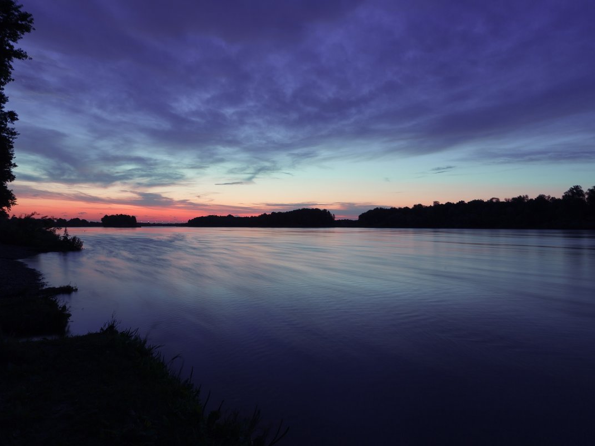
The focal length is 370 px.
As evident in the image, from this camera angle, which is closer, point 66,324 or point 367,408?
point 367,408

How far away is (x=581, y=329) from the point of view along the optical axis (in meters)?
9.67

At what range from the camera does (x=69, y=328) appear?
31.1ft

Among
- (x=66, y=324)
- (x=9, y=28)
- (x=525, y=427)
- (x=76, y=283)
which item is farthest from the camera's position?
(x=76, y=283)

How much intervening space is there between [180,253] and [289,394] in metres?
32.7

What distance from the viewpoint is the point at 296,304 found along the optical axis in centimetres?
1276

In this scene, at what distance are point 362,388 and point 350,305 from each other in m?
6.19

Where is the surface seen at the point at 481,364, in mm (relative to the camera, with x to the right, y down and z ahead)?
(3624, 2786, 7223)

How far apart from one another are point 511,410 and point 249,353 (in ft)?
16.0

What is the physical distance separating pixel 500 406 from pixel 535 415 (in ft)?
1.49

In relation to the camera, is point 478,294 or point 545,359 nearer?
point 545,359

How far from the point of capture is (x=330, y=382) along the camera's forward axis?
6.51 meters

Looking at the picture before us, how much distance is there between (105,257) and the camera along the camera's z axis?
3187 centimetres

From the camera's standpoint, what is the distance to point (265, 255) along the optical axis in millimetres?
33814

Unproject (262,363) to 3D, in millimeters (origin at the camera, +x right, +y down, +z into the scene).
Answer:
(-694, 2826, 7359)

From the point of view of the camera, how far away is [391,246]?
44.8 metres

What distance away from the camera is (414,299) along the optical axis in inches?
530

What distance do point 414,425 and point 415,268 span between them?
61.5 feet

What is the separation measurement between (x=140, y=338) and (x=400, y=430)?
18.6ft

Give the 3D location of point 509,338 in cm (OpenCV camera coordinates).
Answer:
(510, 277, 882)

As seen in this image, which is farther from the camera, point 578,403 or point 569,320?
point 569,320

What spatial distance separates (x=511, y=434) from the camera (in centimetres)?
494

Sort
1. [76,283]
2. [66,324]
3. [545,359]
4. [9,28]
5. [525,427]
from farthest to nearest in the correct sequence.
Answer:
[76,283] → [9,28] → [66,324] → [545,359] → [525,427]
